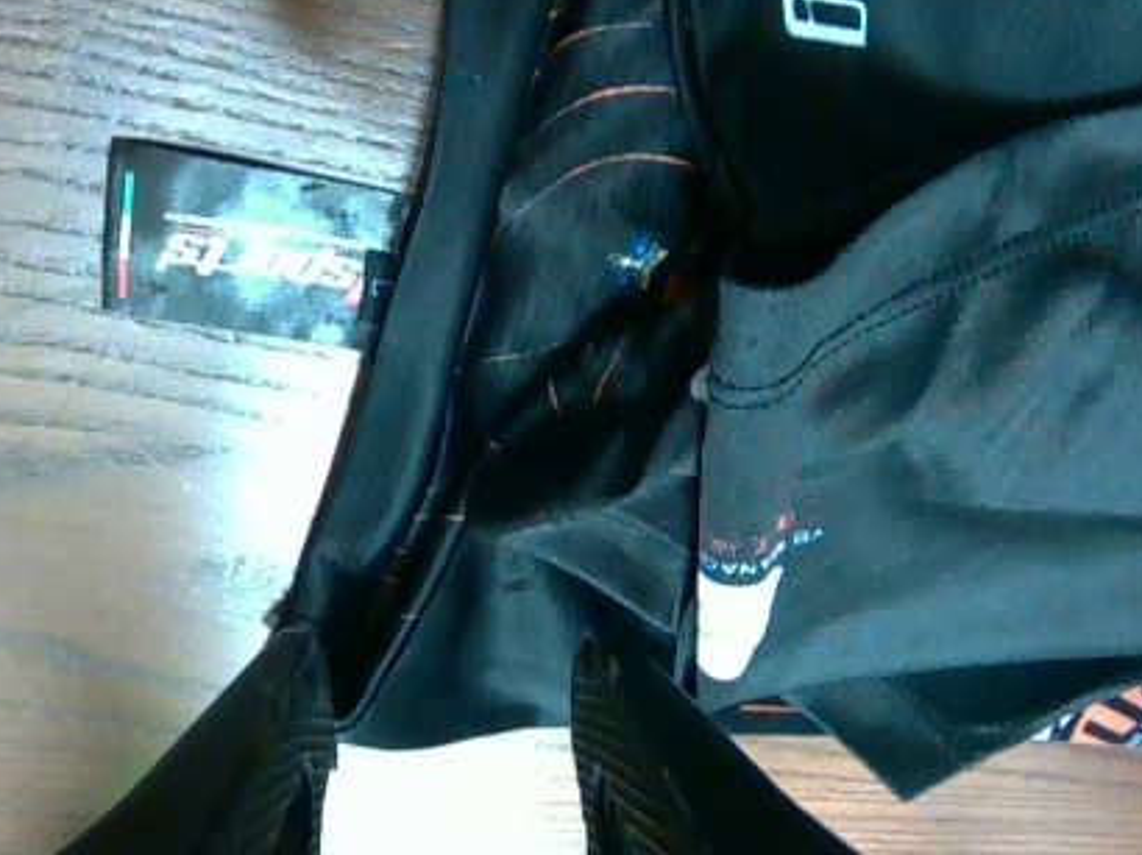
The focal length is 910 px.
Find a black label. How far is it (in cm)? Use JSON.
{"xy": [254, 246], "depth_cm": 14.8}
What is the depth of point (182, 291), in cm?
15.2
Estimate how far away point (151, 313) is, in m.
0.15
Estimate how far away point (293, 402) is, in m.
0.17
